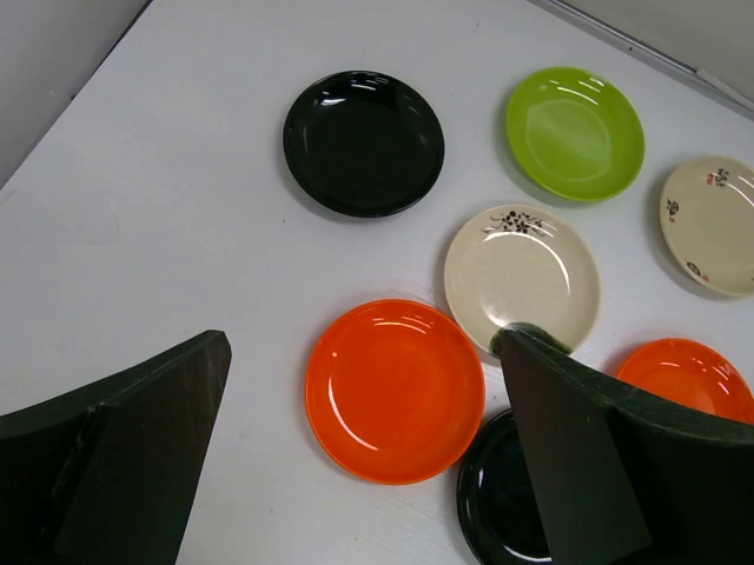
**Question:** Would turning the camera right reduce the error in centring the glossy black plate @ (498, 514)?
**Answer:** yes

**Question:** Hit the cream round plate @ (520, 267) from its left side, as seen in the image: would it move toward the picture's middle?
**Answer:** no

